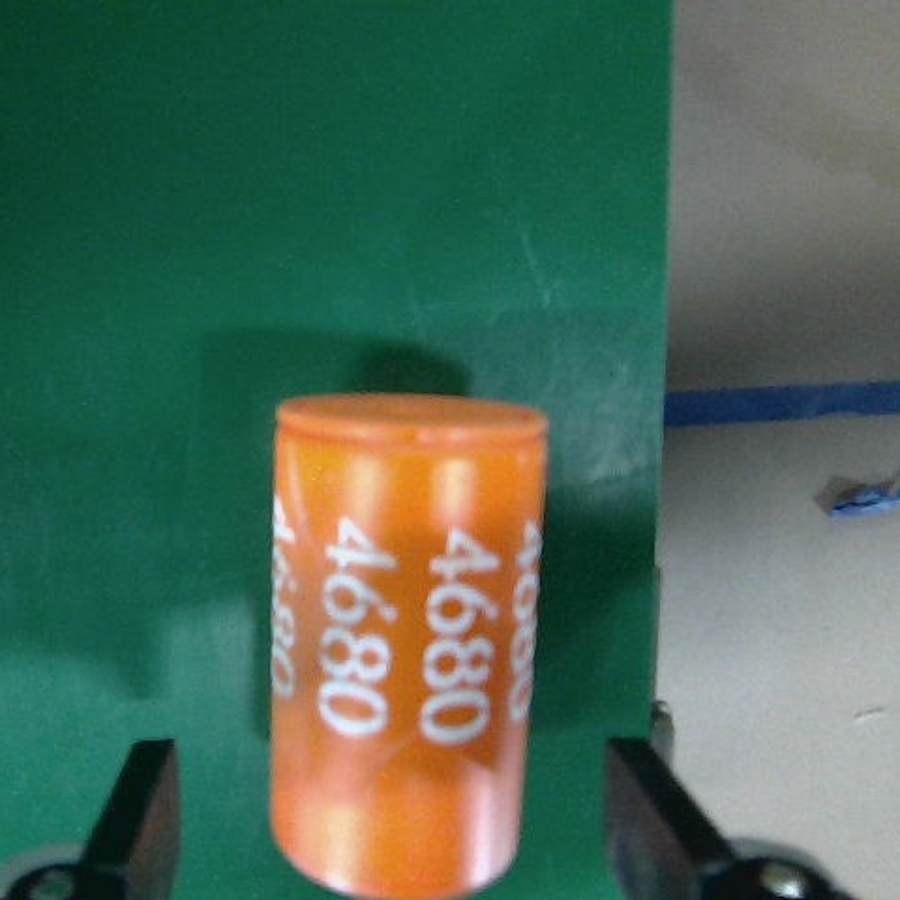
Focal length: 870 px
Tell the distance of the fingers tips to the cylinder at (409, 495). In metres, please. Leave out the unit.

0.059

